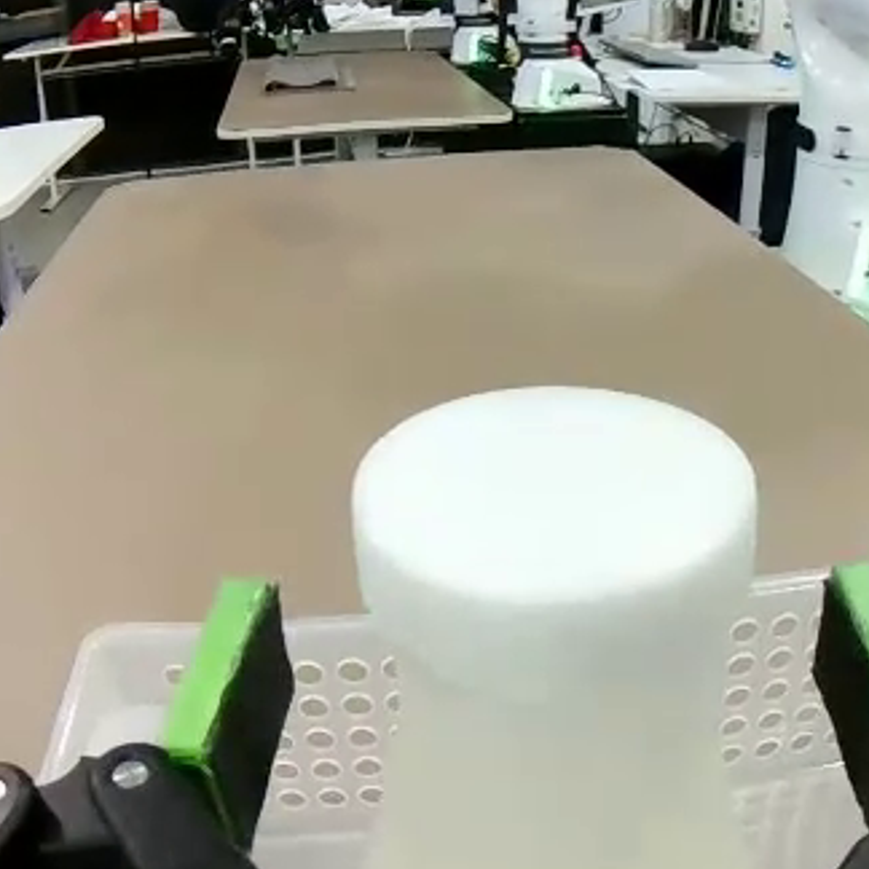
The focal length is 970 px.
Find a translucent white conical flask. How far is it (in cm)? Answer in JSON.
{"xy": [559, 537], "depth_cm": 11.3}
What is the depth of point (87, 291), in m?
0.684
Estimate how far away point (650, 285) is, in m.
0.688
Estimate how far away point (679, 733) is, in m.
0.121
